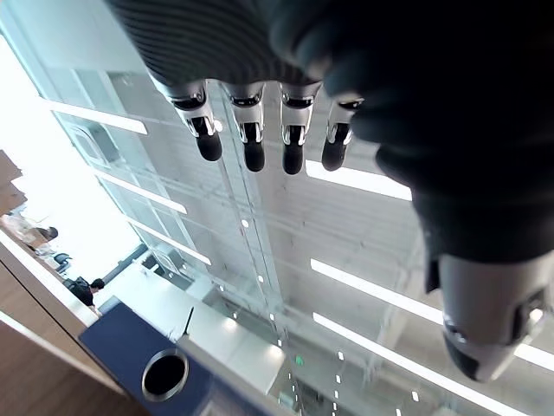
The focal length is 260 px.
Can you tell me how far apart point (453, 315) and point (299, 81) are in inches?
2.94

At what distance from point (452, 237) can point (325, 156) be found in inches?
4.70

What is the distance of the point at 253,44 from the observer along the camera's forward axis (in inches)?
2.43

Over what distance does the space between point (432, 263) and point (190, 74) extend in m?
0.079

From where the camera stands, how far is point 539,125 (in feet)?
0.129

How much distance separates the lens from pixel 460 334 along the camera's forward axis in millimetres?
60

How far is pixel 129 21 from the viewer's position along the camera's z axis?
60mm

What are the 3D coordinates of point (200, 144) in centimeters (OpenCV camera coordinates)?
(-5.3, -4.5, 16.6)

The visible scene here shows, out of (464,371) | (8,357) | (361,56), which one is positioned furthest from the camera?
(8,357)

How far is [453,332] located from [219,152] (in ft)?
0.533

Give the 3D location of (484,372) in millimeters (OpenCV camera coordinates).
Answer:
(48, 37, 62)

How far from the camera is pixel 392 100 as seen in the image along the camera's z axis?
47 mm

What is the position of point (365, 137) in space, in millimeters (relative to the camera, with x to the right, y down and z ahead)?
(18, -17, 57)

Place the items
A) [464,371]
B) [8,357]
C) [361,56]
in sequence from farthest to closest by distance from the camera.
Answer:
[8,357], [464,371], [361,56]

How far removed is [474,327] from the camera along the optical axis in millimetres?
56

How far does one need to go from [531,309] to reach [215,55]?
0.089 meters

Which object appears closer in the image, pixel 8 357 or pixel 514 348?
pixel 514 348

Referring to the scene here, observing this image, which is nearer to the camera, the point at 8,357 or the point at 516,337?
the point at 516,337

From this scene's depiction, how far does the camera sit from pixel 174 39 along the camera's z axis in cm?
6.2

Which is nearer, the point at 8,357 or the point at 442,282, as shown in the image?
the point at 442,282

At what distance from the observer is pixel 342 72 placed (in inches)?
1.95

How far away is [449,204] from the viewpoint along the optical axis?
4.9cm

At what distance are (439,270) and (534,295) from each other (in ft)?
0.053
